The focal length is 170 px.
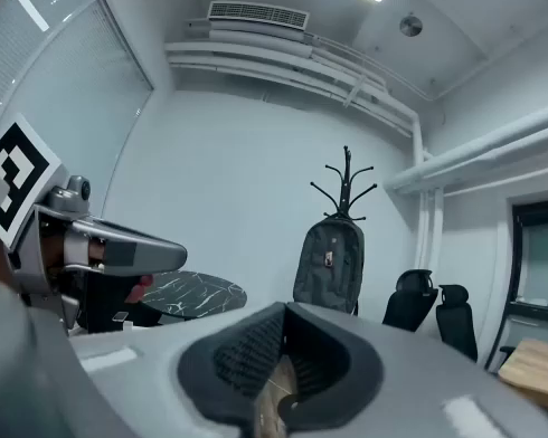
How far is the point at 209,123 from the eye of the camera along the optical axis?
1555mm

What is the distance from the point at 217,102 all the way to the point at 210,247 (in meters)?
1.52

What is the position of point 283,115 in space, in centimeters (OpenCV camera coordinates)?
(9.1, -111.9, 165.2)

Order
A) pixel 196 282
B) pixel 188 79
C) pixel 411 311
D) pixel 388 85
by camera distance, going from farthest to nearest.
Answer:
pixel 188 79 → pixel 388 85 → pixel 196 282 → pixel 411 311

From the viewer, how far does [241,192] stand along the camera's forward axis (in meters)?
1.53

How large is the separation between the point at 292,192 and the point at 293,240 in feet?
1.50

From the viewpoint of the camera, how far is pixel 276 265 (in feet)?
4.98

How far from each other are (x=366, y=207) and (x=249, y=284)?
4.726 feet

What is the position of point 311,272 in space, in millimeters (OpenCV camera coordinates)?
(186, 267, 810)

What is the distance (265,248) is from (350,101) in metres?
1.72

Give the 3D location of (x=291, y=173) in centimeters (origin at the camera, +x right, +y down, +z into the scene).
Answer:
(16.7, -44.4, 160.9)

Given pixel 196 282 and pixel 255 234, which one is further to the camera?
pixel 255 234

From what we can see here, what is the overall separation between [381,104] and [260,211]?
1.77 m

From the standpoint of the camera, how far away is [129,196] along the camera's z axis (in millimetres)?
1410

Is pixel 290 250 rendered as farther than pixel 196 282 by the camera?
Yes

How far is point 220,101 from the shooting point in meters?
1.59

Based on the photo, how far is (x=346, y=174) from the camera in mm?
885

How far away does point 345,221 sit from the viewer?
30.41 inches

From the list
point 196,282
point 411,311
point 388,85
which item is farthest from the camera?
point 388,85

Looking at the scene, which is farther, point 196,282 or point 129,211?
point 129,211

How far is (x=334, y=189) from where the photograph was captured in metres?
1.65

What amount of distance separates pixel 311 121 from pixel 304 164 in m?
0.55

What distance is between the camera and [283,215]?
1564mm
